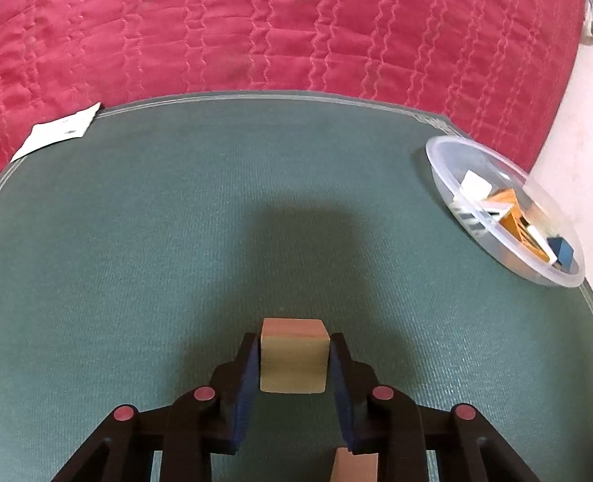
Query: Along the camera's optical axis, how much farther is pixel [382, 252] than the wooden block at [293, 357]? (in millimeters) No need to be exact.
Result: Around 73 millimeters.
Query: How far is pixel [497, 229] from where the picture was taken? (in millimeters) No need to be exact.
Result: Around 166 millimeters.
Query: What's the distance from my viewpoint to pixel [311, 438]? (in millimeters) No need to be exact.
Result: Around 99 millimeters.
